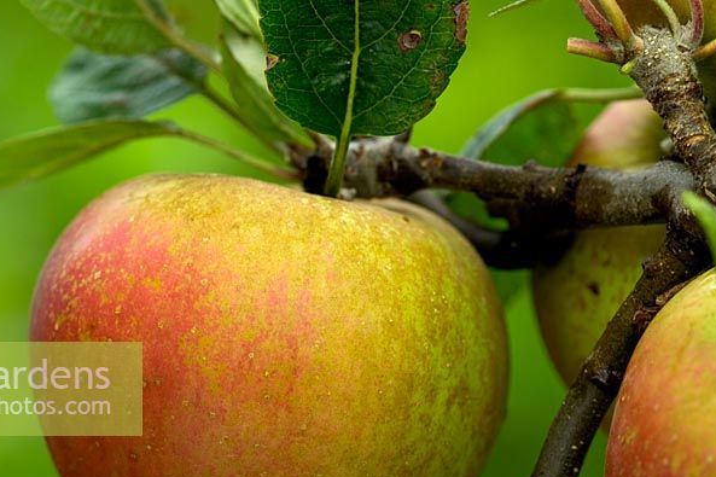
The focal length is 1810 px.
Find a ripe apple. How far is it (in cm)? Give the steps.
Location: (278, 374)
Opposite edges: (42, 280), (484, 454)
Size in pixels = sqrt((484 - 42)^2 + (454 - 280)^2) = 475 px
True size: about 7.6 cm
Distance = focal length * true size / size in pixels = 1810 * 7.6 / 475 = 29.0 cm
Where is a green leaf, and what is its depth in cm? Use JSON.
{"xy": [38, 156], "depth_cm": 35.0}
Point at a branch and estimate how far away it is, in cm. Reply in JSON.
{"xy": [510, 193], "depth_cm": 31.2}
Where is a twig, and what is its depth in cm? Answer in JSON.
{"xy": [621, 332], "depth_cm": 26.8}
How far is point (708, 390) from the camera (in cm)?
23.8
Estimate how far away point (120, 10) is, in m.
0.350
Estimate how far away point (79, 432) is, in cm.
29.8
